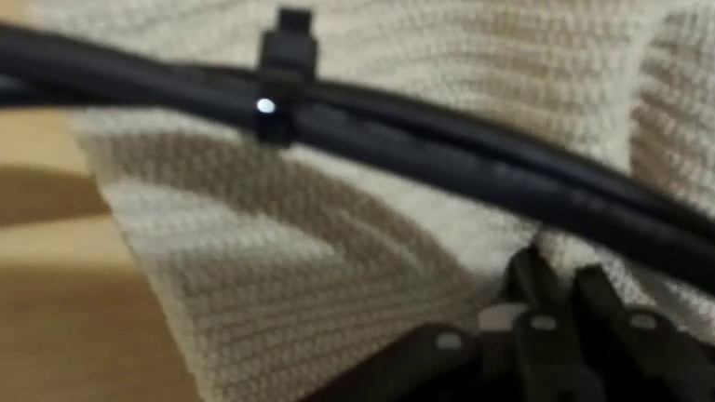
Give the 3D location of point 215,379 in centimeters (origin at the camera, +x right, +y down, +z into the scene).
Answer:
(-2.9, 3.8, 14.6)

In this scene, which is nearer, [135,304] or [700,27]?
[700,27]

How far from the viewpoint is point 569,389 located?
9.6cm

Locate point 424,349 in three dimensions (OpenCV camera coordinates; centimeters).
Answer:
(1.2, 2.6, 11.6)

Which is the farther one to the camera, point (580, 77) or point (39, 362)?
point (39, 362)

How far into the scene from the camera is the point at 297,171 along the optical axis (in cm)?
13.4

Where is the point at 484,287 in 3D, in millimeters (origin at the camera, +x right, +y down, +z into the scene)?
(30, 20, 157)

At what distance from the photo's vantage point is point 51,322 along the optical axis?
155 millimetres

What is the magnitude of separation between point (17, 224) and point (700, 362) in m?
0.131

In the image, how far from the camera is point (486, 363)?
0.398ft

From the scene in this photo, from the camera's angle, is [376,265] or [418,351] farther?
[376,265]

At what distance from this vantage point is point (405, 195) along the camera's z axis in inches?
5.52

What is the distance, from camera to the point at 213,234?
0.137 m

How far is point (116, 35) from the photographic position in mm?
126

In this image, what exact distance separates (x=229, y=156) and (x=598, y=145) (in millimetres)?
74

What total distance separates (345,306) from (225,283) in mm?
26

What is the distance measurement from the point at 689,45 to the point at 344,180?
7.5 centimetres

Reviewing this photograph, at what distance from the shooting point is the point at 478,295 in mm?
157

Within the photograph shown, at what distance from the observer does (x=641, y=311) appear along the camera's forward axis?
4.97 inches

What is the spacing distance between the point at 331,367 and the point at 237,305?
2.5cm

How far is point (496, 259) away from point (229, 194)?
0.061m
